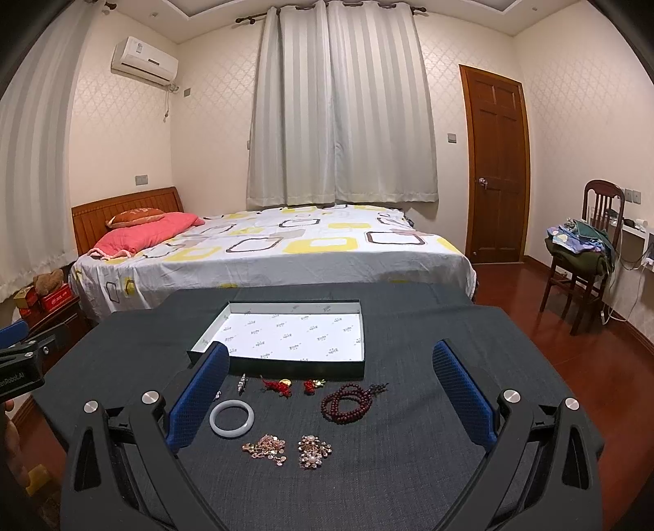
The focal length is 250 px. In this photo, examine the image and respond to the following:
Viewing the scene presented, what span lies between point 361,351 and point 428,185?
77.35 inches

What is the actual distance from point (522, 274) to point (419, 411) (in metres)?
2.417

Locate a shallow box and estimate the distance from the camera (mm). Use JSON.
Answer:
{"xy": [278, 366], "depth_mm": 387}

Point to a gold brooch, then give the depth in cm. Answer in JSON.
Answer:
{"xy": [265, 446], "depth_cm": 25.9}

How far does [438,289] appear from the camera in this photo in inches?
27.24

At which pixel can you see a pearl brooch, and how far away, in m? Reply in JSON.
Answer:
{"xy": [314, 449], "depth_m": 0.258}

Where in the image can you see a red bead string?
(348, 404)

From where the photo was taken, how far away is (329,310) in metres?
0.576

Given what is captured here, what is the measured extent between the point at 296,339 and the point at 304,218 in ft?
4.004

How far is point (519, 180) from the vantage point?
191.0cm

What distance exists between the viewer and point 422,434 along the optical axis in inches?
10.43

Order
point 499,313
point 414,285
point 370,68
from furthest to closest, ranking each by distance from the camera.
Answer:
point 370,68, point 414,285, point 499,313

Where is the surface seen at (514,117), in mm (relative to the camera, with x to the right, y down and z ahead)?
(1880, -1609, 1663)

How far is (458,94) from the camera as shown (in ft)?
5.515

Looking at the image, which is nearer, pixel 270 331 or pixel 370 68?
pixel 270 331

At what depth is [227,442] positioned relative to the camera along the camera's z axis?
264 millimetres

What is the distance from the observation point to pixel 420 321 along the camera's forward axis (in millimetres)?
520

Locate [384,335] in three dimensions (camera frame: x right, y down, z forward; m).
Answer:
(0.107, 0.124, 0.487)

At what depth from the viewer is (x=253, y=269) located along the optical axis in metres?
0.822

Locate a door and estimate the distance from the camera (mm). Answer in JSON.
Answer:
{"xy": [497, 163], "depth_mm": 1876}

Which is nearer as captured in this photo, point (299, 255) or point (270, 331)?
point (270, 331)

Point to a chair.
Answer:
(581,262)

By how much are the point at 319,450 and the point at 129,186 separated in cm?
232.4
